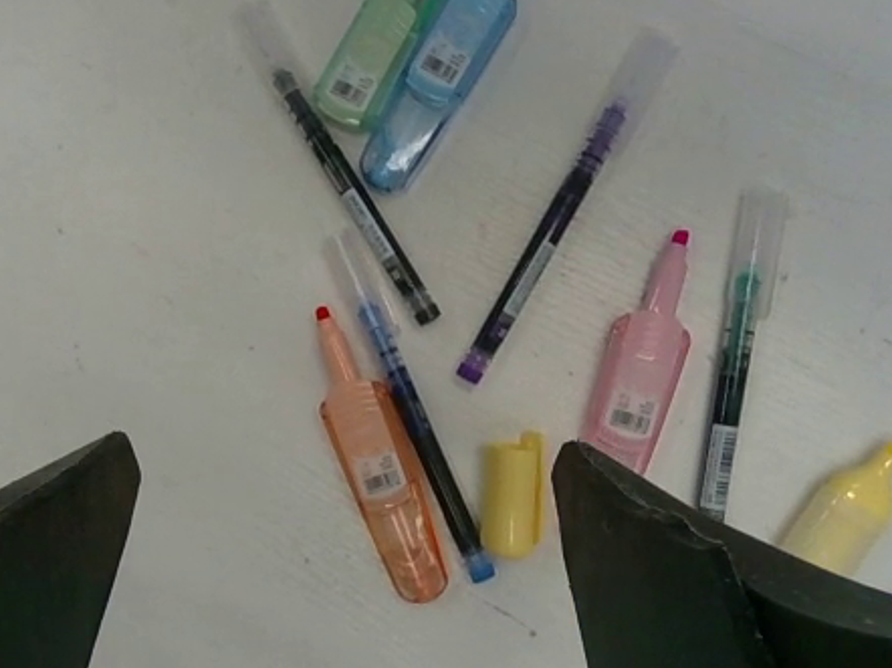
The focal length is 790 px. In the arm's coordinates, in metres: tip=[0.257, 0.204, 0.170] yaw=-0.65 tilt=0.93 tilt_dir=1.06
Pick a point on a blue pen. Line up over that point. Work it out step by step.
Blue pen: pixel (416, 428)
Where the gripper would land: (432, 428)
Error right in the picture ~ -0.006 m
Error up in the picture ~ -0.001 m
Picture right, in the arm's axes = (cos(yaw), sin(yaw)) = (cos(-0.65), sin(-0.65)) = (0.796, -0.605)
Picture up, in the arm's axes = (-sin(yaw), cos(yaw)) = (0.605, 0.796)
Move = error right * picture right + error up * picture up = -0.006 * (0.796, -0.605) + (-0.001) * (0.605, 0.796) = (-0.005, 0.003) m
Goal = tip + move = (0.257, 0.204) + (-0.005, 0.003) = (0.252, 0.207) m
Length of the move = sqrt((-0.005)**2 + 0.003**2) = 0.006 m
Lined up before moving (within 0.02 m)? 0.006 < 0.02, so yes
